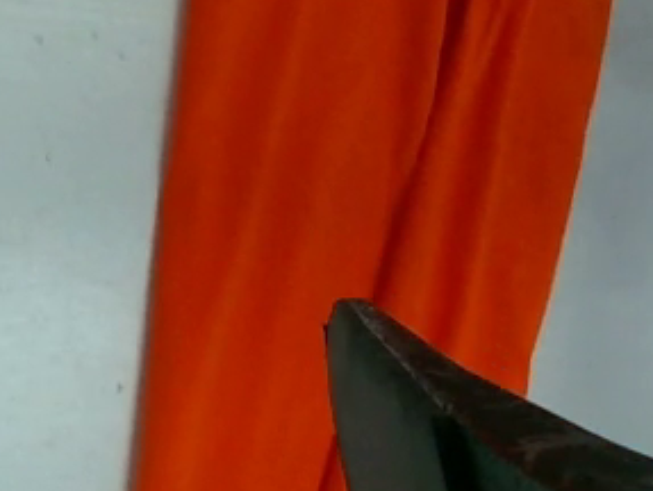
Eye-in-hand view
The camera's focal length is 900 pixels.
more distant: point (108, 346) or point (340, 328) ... Point (108, 346)
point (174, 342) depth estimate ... 12.5 inches
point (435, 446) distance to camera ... 3.7 inches
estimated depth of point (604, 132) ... 17.7 inches
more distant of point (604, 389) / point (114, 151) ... Point (604, 389)
